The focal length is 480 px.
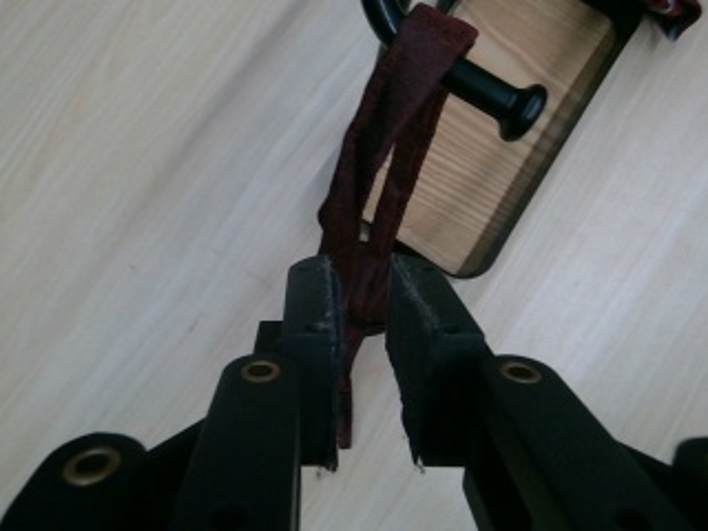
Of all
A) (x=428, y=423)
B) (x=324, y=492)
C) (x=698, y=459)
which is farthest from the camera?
(x=324, y=492)

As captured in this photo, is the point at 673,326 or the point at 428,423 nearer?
the point at 428,423

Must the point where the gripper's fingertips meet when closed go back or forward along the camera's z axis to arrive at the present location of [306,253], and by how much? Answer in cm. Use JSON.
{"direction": "forward", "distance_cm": 17.5}

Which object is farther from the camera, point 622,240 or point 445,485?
point 622,240

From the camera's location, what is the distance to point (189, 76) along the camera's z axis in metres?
0.301

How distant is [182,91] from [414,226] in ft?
0.559

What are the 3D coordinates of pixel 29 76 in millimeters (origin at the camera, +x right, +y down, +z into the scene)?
(-212, -124, 297)

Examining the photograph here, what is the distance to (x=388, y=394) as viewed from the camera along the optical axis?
0.280 meters

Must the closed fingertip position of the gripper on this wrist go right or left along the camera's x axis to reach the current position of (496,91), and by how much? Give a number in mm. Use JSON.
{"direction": "right", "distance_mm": 30}

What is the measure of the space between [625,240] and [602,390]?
0.090 m

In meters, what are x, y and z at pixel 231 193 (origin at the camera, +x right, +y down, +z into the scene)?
(-0.076, -0.044, 0.292)

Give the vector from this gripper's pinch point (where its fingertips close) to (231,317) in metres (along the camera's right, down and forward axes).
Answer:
(-0.075, 0.023, 0.168)

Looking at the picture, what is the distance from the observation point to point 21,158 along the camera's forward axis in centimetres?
28.9

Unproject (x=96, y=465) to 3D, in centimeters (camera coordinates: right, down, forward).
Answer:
(-3.1, 2.4, 5.6)

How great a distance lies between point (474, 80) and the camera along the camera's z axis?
0.346 ft

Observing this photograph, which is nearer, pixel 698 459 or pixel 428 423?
pixel 698 459

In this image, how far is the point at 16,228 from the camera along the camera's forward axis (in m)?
0.283

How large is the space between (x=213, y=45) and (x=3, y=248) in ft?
0.606

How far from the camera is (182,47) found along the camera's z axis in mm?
303

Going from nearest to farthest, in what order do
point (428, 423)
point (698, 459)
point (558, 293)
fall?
point (698, 459) < point (428, 423) < point (558, 293)

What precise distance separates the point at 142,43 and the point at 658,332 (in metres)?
0.366

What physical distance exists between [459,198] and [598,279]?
96 mm

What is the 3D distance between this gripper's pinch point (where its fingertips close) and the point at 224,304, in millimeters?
187

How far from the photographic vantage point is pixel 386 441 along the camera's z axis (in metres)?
0.277

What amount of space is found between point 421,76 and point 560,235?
0.745 feet

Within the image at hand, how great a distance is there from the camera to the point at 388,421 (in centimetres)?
27.9

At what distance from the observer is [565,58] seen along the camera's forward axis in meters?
0.304
